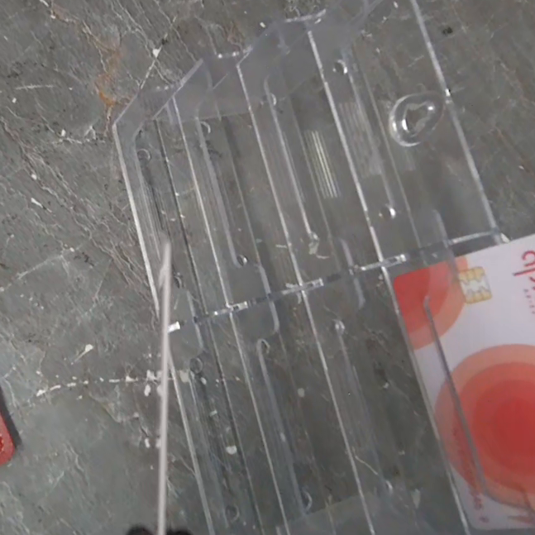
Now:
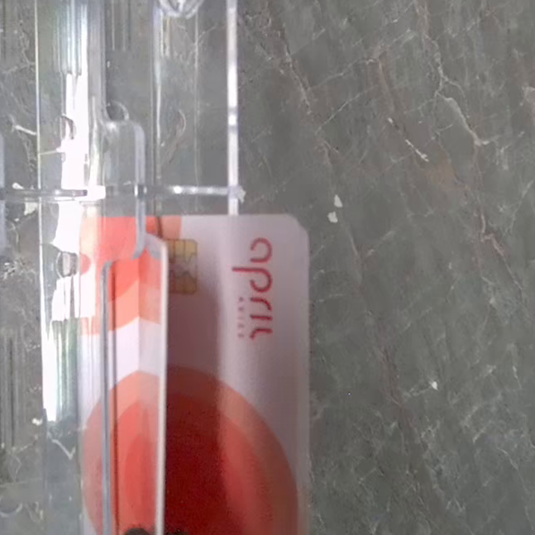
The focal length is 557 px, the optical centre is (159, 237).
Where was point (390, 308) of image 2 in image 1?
out of view
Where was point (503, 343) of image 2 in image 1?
out of view
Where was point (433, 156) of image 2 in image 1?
out of view
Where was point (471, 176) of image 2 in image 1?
out of view
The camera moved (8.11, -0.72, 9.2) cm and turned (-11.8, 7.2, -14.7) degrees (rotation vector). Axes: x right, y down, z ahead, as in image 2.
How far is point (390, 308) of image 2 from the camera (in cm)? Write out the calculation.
Match in image 1: out of view, so can't triangulate
Estimated depth ≈ 27.5 cm
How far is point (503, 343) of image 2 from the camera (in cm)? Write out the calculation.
Match in image 1: out of view, so can't triangulate
Estimated depth ≈ 31.2 cm
